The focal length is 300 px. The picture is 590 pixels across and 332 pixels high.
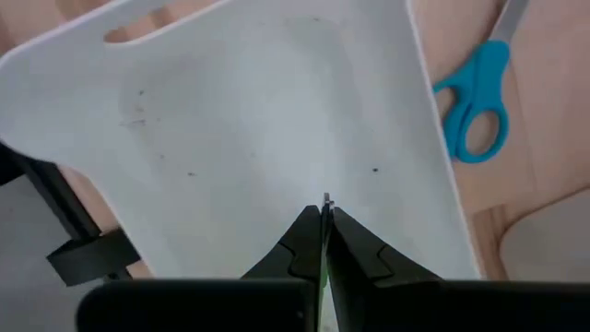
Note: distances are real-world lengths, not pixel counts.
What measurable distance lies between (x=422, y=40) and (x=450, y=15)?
19 millimetres

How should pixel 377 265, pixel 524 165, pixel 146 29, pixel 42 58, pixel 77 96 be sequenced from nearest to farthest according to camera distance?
pixel 377 265 → pixel 42 58 → pixel 77 96 → pixel 146 29 → pixel 524 165

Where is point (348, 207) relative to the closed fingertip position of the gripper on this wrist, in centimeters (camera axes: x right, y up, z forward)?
(2.4, -0.8, 8.5)

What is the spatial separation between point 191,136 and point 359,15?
11.7cm

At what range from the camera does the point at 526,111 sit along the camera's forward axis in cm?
17.6

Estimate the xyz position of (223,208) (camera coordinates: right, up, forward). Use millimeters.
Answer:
(-46, -27, 193)

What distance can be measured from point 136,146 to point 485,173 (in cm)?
21.6

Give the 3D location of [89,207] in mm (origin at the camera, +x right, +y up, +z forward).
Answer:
(-134, -26, 194)

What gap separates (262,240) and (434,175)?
119 millimetres

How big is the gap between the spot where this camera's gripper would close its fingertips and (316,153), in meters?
0.078

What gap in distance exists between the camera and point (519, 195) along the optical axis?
19.2 centimetres

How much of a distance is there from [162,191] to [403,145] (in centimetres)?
15.3

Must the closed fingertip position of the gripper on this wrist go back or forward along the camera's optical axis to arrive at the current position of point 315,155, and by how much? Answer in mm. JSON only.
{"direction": "forward", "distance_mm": 74}

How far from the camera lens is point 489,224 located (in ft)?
0.651

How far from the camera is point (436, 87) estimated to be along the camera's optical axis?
0.169 metres

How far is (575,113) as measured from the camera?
0.176m

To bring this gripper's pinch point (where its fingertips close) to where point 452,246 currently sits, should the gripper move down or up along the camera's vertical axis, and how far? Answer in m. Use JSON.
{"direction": "down", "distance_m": 0.036}

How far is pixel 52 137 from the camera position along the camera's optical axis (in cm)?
11.3

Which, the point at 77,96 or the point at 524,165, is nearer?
the point at 77,96

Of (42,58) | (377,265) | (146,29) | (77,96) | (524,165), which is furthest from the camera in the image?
(524,165)

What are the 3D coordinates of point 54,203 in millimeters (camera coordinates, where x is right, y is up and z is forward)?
(-158, -24, 194)

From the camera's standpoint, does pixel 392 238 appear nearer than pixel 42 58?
No

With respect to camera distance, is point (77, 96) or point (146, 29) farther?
point (146, 29)

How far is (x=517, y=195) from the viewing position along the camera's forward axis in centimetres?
19.2

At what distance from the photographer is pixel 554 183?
190 millimetres

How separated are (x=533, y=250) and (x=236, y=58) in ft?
0.749

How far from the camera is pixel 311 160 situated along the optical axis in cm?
18.4
